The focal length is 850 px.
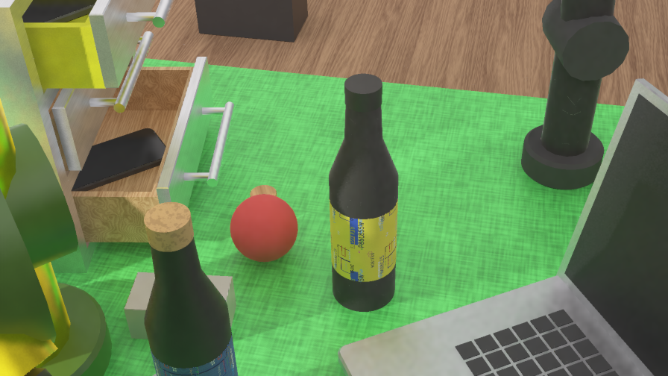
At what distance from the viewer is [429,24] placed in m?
2.87

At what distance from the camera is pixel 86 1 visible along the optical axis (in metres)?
0.84

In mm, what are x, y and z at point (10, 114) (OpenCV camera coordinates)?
(-275, -62, 722)

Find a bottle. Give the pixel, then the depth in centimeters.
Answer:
[363,203], 70.8 centimeters

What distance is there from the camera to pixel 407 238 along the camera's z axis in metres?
0.87

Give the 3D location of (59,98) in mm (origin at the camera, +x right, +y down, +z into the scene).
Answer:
(-245, -80, 758)

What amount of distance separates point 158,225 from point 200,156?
0.41 meters

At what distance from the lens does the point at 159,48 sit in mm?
2780

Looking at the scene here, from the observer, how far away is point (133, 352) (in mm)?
761

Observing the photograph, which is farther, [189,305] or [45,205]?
[45,205]

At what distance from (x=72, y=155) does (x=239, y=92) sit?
0.35 metres

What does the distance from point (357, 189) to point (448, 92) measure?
41.6 centimetres

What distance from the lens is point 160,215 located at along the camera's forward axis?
55.1 centimetres

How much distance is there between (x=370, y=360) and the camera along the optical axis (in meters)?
0.73

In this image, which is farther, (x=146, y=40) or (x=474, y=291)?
(x=146, y=40)

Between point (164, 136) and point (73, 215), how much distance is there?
8.13 inches

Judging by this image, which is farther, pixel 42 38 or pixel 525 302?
pixel 525 302

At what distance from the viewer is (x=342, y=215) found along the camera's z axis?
2.380ft

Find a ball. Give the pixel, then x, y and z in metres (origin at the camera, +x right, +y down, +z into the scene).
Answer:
(264, 227), at (-0.066, 0.038, 0.803)
